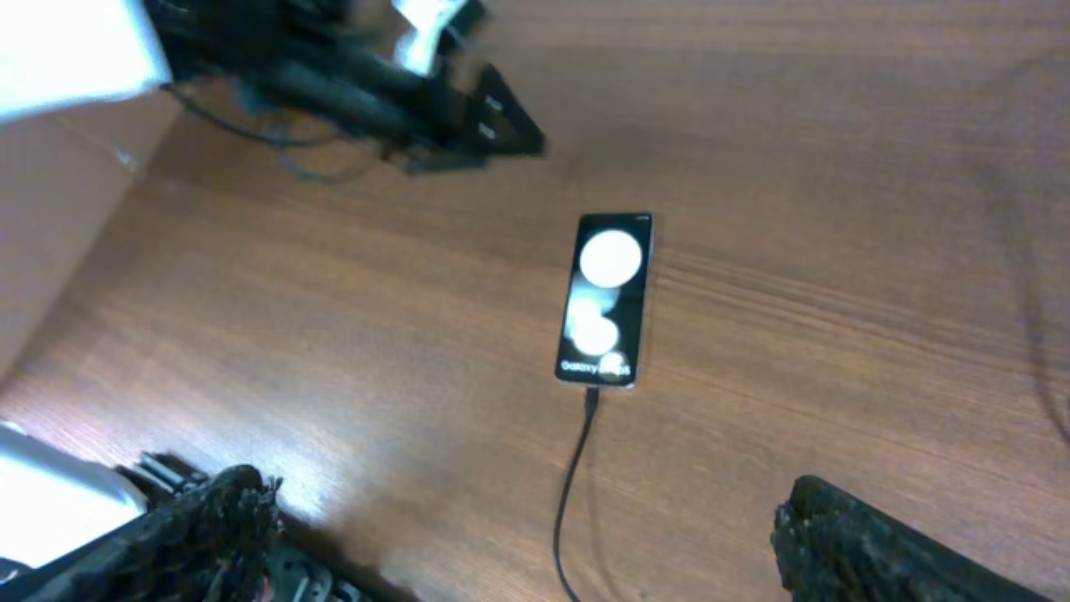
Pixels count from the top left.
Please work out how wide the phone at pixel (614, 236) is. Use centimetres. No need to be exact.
That'd be about 7 cm.
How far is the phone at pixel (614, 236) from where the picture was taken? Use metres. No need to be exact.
Estimated at 0.51 m.
